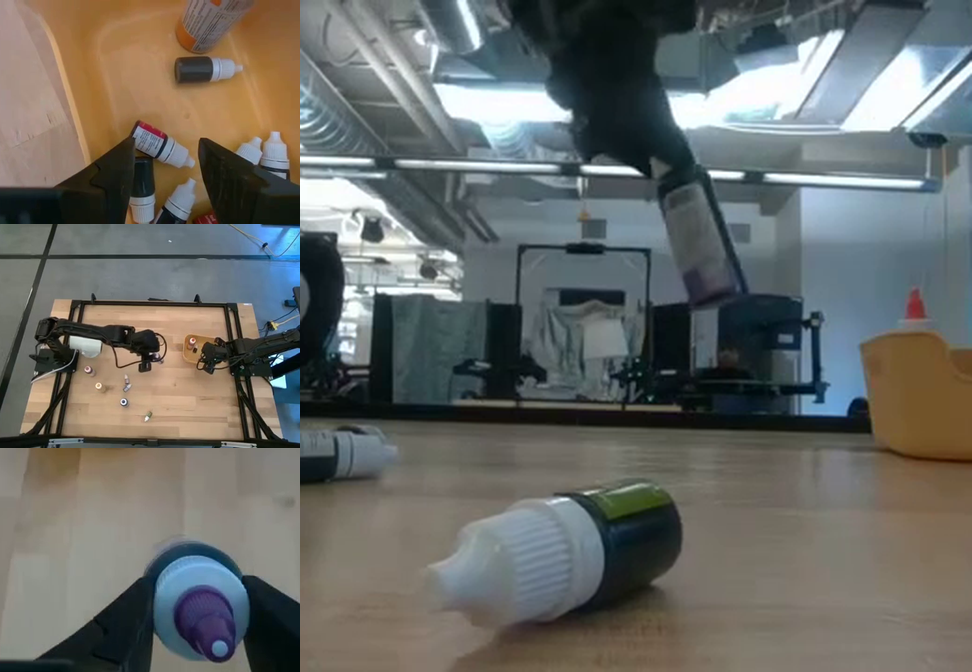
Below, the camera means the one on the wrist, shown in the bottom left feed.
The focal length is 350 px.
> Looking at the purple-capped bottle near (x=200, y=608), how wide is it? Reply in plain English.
That'd be about 18 mm.
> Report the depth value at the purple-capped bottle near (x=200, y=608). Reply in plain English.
Its depth is about 85 mm.
